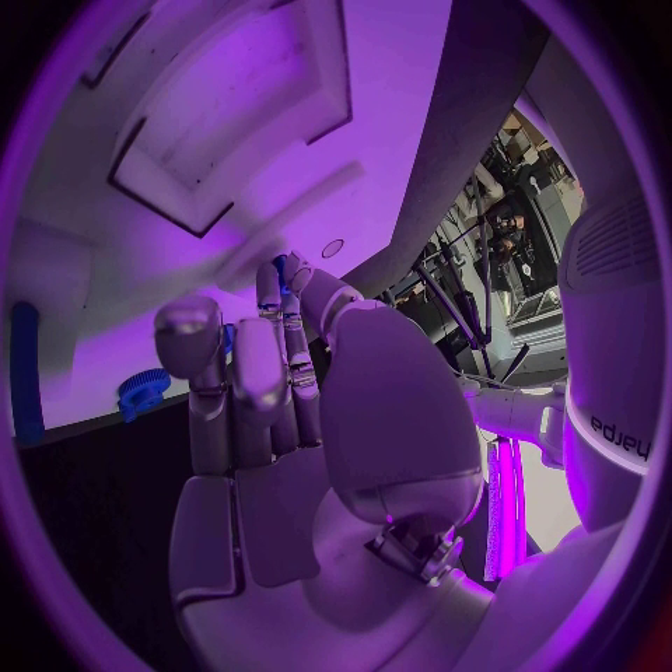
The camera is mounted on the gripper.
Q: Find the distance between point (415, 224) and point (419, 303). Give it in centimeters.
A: 133 cm.
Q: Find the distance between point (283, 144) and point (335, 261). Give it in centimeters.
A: 14 cm.
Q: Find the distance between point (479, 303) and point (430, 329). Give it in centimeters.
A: 174 cm.
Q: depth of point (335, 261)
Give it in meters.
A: 0.19 m.
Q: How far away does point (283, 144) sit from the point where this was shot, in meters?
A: 0.05 m.
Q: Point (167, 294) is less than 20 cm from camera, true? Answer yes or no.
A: Yes.
